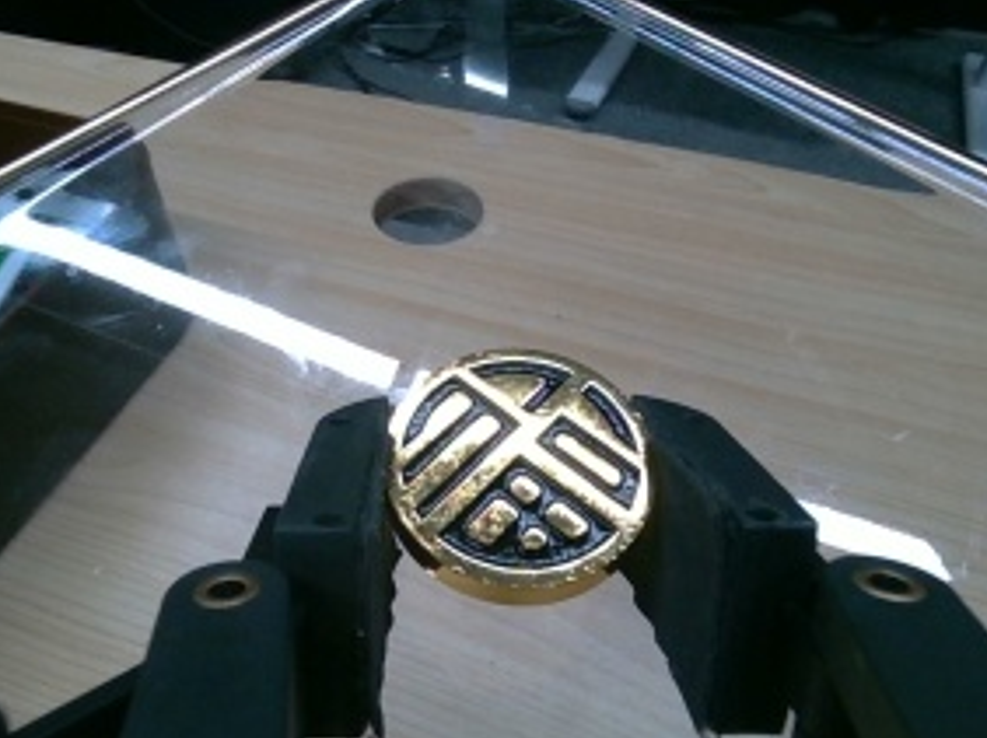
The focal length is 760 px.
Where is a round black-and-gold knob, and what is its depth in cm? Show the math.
Pixel: (519, 477)
Opposite edges: (519, 351), (519, 603)
Size in the image = 603 − 351 = 252 px
Actual size ≈ 3.1 cm
Distance from the camera = focal length × actual size / size in the image = 760 × 3.1 / 252 = 9.3 cm
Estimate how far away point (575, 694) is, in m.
0.207
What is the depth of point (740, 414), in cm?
26.8
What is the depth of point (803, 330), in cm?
29.3
